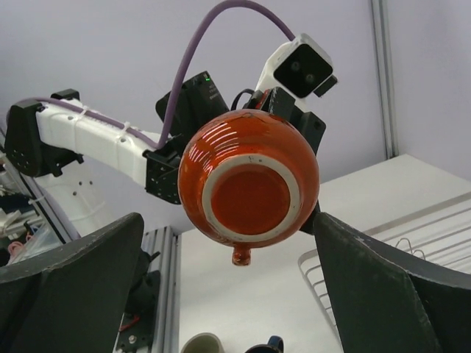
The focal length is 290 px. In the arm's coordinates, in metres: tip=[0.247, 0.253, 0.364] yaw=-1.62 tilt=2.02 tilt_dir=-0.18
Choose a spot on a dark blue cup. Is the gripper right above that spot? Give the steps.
Dark blue cup: pixel (277, 342)
Going straight down, the gripper lands at: (233, 235)
Offset right in the picture ≈ -0.011 m (measured in the arm's xy plane; from this camera angle, the point appears right of the landing spot)
Offset up in the picture ≈ 0.138 m (measured in the arm's xy plane; from this camera angle, the point appears below the landing spot)
Picture right, in the arm's axes = (cos(yaw), sin(yaw)) = (cos(-1.62), sin(-1.62)) = (-0.049, -0.999)
Picture up, in the arm's axes = (-sin(yaw), cos(yaw)) = (0.999, -0.049)
Move = offset right × picture right + offset up × picture up = -0.011 × (-0.049, -0.999) + 0.138 × (0.999, -0.049) = (0.138, 0.004) m
New position = tip + move = (0.247, 0.253) + (0.138, 0.004) = (0.385, 0.257) m
Distance to move = √(0.138² + 0.004²) = 0.138 m
Lined up (within 0.02 m)? 0.138 ≥ 0.02, so no
